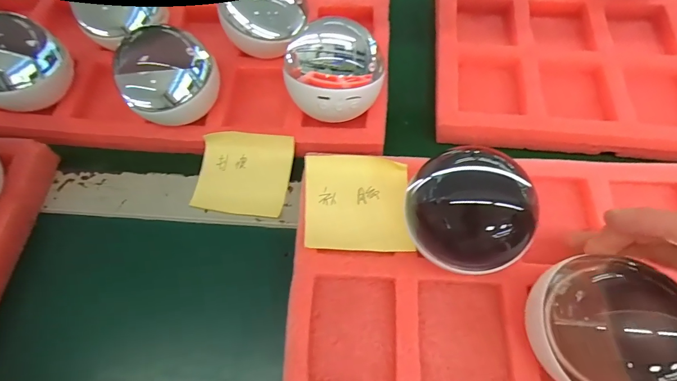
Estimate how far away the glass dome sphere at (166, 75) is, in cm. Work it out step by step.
Endpoints: (113, 75), (219, 75)
Physical size ≈ 8.6 cm
Apparent size = 219 - 113 = 106 px
Focal length ≈ 370 px
Distance from the camera = focal length × physical size / apparent size = 370 × 8.6 / 106 = 30.0 cm
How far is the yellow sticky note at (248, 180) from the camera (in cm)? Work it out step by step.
Endpoints: (201, 166), (289, 179)
Physical size ≈ 7.2 cm
Apparent size = √((289 - 201)² + (179 - 166)²) = 89 px
Distance from the camera = focal length × physical size / apparent size = 370 × 7.2 / 89 = 29.9 cm
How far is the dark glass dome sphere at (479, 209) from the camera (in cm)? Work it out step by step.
Endpoints: (404, 209), (538, 209)
Physical size ≈ 8.2 cm
Apparent size = 538 - 404 = 134 px
Distance from the camera = focal length × physical size / apparent size = 370 × 8.2 / 134 = 22.6 cm
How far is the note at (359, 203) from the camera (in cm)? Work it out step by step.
Endpoints: (304, 203), (404, 203)
Physical size ≈ 7.2 cm
Apparent size = 404 - 304 = 100 px
Distance from the camera = focal length × physical size / apparent size = 370 × 7.2 / 100 = 26.6 cm
